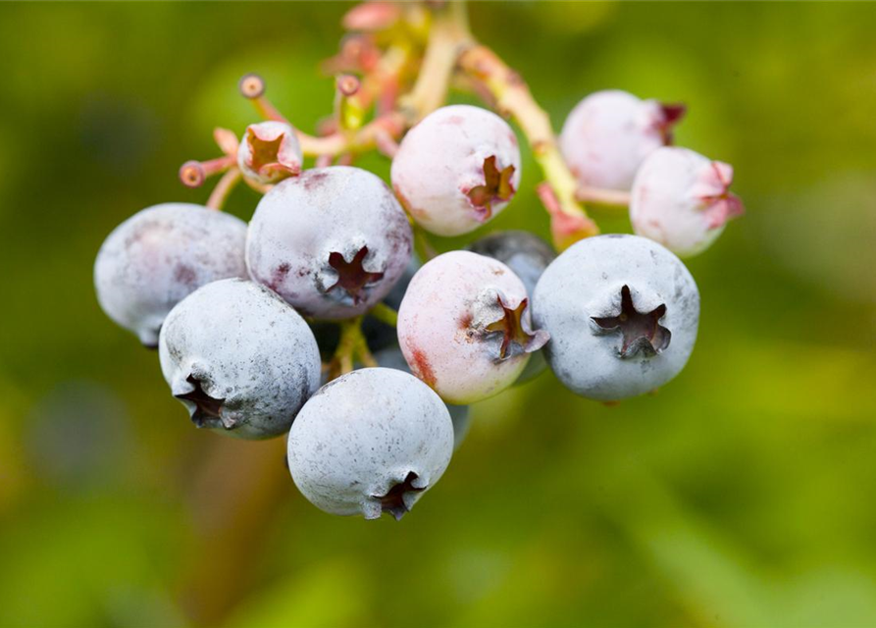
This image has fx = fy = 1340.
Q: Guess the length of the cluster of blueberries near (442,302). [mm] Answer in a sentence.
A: Measured along its longest side, the cluster of blueberries near (442,302) is about 52 mm.
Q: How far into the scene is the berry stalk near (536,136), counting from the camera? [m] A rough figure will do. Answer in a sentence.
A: From the lens, the berry stalk near (536,136) is about 0.14 m away.
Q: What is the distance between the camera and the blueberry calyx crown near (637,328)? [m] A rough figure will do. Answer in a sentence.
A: Measured from the camera, the blueberry calyx crown near (637,328) is 0.12 m away.
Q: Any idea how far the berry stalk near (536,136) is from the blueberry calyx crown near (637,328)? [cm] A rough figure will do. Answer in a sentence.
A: Going straight from the berry stalk near (536,136) to the blueberry calyx crown near (637,328) covers 3 cm.
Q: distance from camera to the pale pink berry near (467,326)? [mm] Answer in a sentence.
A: Measured from the camera, the pale pink berry near (467,326) is 113 mm away.
